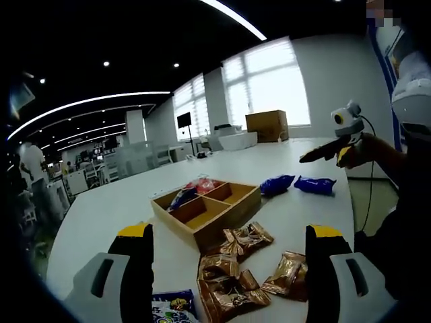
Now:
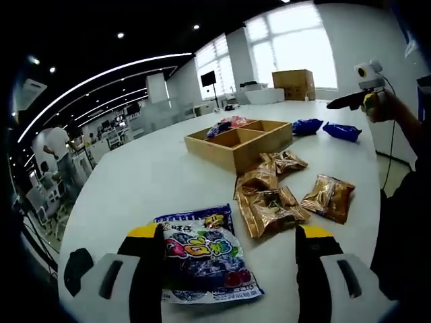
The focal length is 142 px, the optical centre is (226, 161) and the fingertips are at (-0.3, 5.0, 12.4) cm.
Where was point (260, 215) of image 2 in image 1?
[219, 303]
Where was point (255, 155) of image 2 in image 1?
[219, 232]
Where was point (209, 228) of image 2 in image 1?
[174, 310]
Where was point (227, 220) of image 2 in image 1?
[189, 305]
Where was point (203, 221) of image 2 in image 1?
[169, 303]
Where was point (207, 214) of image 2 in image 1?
[172, 298]
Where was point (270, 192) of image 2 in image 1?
[230, 278]
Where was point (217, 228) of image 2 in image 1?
[181, 310]
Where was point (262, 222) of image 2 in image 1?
[221, 309]
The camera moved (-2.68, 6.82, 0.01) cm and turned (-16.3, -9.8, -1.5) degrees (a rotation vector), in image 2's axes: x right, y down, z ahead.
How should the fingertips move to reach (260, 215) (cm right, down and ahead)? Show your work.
Same point in image 1: (219, 303)
Lens distortion: too large to triangulate
Depth ≈ 13.7 cm
Right of the camera ≈ 3.5 cm
Down from the camera ≈ 5.6 cm
Offset = (right, down, depth) − fingertips = (3.5, 5.6, 13.7) − (-0.3, 5.0, 12.4) = (3.8, 0.6, 1.3) cm
If I closed now, would that point be between the fingertips? maybe
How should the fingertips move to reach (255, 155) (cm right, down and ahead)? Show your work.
Same point in image 1: (219, 232)
Lens distortion: too large to triangulate
Depth ≈ 26.0 cm
Right of the camera = (x − centre x) × depth / focal length = (255 − 226) × 26.0 / 142 = 5.3 cm
Down from the camera = (y − centre y) × depth / focal length = (155 − 161) × 26.0 / 142 = -1.1 cm
Offset = (right, down, depth) − fingertips = (5.3, -1.1, 26.0) − (-0.3, 5.0, 12.4) = (5.6, -6.1, 13.6) cm
If I closed now, would that point be between the fingertips? no
